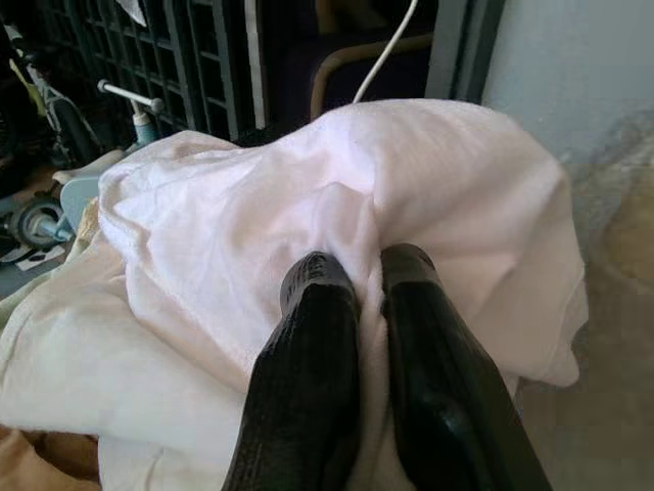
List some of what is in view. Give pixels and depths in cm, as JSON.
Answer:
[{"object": "white garment", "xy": [336, 204], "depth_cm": 9.4}]

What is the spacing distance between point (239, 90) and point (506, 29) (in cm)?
78.5

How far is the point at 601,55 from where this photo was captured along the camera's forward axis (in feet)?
1.881

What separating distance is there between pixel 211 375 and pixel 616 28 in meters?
0.678

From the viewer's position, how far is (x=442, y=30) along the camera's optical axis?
0.649m

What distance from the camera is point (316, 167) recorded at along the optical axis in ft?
0.378

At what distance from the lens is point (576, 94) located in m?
0.615

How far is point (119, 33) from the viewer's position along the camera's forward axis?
1.427 metres

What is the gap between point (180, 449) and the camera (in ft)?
0.368

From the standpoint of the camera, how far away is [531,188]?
111 millimetres

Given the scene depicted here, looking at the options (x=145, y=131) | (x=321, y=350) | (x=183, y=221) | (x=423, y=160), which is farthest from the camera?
(x=145, y=131)

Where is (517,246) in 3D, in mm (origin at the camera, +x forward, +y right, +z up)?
(113, 51, -1)

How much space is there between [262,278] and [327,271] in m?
0.032

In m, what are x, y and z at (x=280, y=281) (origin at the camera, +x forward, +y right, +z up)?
(0.104, -0.012, -0.010)

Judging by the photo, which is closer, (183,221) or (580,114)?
(183,221)

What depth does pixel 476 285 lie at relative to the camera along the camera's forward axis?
0.110 m

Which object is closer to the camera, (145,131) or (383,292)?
(383,292)

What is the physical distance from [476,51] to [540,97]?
124 mm
